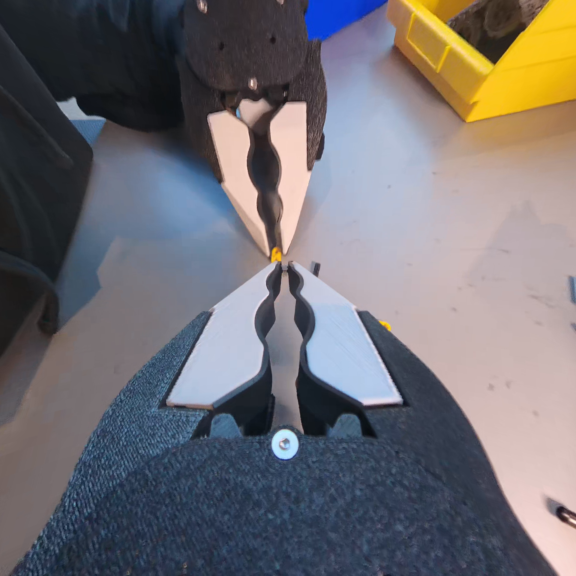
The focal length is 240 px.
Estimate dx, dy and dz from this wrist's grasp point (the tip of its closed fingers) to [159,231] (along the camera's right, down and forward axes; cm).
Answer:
(-11.5, -3.7, 6.4)

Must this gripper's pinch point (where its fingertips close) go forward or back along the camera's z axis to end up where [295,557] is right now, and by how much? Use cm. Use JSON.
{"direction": "back", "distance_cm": 11.5}

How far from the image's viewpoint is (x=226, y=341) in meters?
0.082

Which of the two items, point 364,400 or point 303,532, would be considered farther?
point 364,400

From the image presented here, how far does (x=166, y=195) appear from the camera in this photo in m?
0.234

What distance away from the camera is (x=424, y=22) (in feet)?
0.872

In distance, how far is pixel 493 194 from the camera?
0.744 feet

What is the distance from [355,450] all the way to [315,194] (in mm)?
219

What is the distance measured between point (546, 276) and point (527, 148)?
0.155 metres

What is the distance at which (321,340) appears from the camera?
8.3 cm

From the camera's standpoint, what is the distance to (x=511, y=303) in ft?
0.599

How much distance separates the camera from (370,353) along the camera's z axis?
7.7cm

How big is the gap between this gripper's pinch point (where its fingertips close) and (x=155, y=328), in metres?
0.111

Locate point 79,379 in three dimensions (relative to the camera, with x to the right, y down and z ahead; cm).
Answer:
(-14.2, 6.3, 16.5)

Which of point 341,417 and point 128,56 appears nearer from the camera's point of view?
point 341,417

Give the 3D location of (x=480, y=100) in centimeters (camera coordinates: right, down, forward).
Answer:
(19.5, -19.0, 24.5)

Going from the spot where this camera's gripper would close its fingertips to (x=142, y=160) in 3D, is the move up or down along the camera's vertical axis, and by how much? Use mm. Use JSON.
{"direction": "up", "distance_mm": 120}

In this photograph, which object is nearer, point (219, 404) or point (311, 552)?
point (311, 552)

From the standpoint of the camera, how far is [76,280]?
19.7cm

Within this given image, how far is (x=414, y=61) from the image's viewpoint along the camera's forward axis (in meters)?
0.307

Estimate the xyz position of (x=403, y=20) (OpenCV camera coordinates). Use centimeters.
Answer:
(14.0, -32.4, 29.3)

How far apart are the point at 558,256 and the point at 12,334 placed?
1.406ft

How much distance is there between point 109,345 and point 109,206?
5.35 inches

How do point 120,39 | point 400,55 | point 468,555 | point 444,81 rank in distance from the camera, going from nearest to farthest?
point 468,555 < point 120,39 < point 444,81 < point 400,55

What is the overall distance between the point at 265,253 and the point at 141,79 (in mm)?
225

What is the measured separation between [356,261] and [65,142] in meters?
0.283

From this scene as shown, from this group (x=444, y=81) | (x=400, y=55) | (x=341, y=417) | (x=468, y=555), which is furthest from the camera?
(x=400, y=55)
